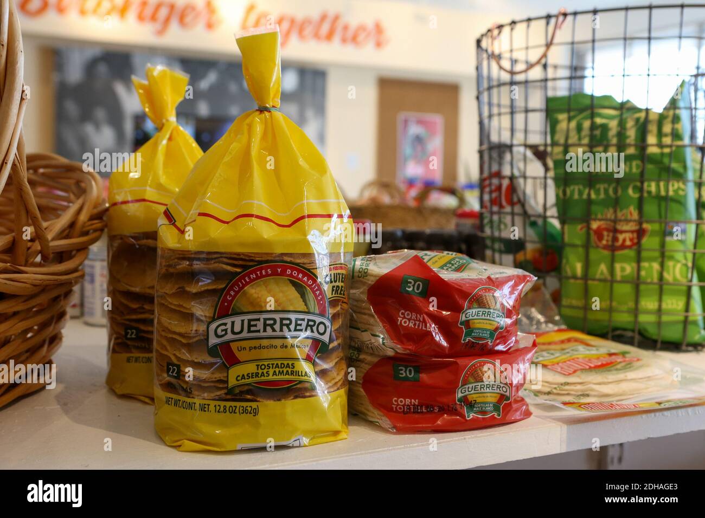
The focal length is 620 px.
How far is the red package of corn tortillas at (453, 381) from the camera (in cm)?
58.5
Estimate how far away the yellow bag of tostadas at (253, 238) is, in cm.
53.0
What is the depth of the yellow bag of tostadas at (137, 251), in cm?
67.6
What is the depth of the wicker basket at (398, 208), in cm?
164.7
